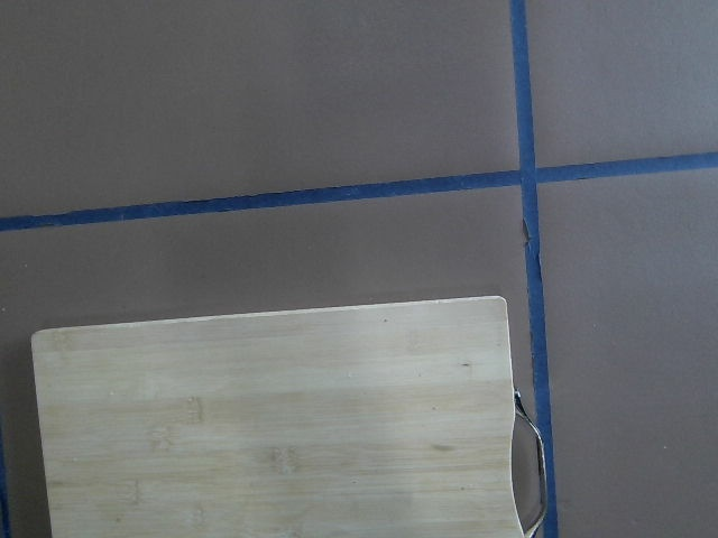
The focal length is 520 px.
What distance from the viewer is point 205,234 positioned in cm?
37.3

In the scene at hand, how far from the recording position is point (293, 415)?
0.357 m

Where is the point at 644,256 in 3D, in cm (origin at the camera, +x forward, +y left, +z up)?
(35.1, -19.3, 0.8)

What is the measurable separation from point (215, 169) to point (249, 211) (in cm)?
3.8

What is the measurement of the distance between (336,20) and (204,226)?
172mm

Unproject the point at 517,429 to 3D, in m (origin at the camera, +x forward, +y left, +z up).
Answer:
(0.359, -0.109, -0.113)

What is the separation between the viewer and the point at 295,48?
36.4 cm

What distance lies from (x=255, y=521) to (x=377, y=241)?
0.214m

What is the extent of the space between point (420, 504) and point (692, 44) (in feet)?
1.182

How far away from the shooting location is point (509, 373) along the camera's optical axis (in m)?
0.347

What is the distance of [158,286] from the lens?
14.84 inches

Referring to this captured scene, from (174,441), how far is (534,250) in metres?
0.283

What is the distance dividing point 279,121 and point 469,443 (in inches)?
10.16

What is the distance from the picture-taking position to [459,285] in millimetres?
361

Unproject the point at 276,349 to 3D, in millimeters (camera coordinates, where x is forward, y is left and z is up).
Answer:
(358, 58, -56)

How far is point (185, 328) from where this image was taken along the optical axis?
14.25 inches

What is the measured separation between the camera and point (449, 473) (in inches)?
13.86

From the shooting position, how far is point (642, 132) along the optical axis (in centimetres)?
34.8
